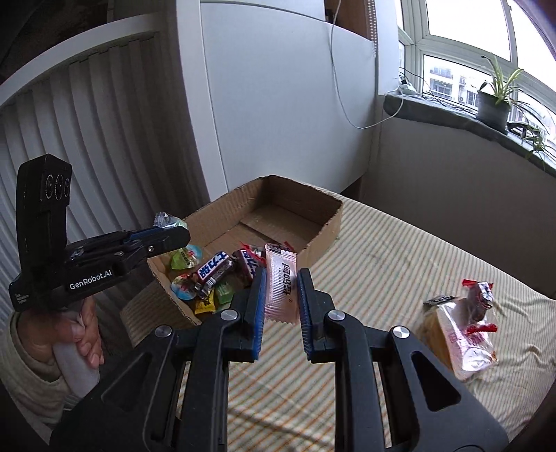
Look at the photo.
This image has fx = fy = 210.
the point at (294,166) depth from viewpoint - 463 mm
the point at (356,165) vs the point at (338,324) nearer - The point at (338,324)
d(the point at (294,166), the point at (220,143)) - 200 mm
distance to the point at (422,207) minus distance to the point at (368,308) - 438 mm
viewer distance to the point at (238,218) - 373 mm
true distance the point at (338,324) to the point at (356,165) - 718 mm
